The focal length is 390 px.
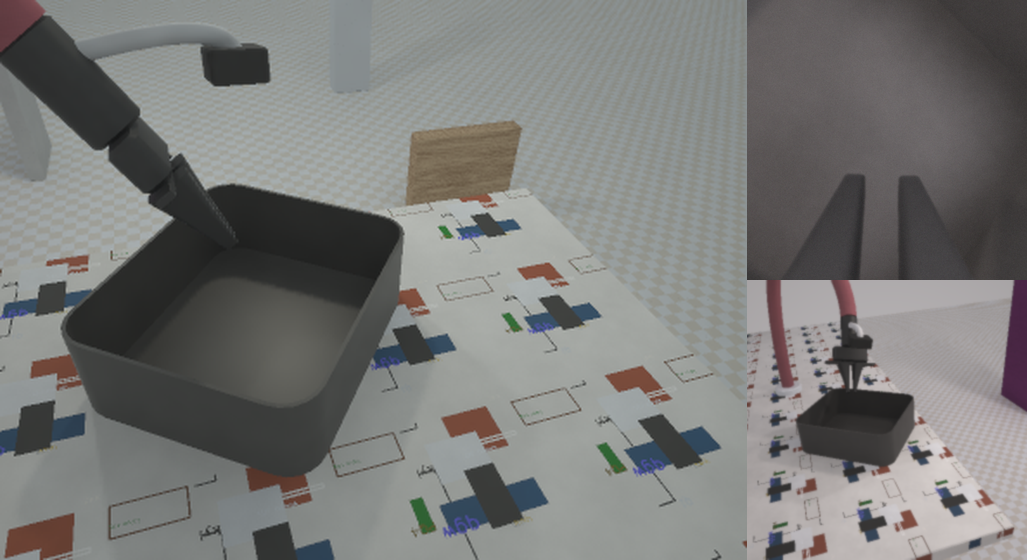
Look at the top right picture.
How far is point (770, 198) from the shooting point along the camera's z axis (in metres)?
0.229

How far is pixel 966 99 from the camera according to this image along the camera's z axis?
0.253m

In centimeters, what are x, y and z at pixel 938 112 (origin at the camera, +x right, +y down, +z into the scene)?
(3.3, -1.7, 24.9)

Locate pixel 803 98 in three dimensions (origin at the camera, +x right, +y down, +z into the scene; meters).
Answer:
(-0.048, -0.024, 0.229)

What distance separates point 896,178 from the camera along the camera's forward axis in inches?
9.66

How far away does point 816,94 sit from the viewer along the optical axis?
231 millimetres

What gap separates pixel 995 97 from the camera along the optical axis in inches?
10.13

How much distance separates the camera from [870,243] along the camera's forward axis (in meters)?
0.244

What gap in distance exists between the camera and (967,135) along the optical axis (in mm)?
255

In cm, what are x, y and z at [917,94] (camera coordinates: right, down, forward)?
(1.9, -2.8, 24.5)

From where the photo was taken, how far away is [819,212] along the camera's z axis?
9.29 inches

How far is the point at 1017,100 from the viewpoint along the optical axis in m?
0.261
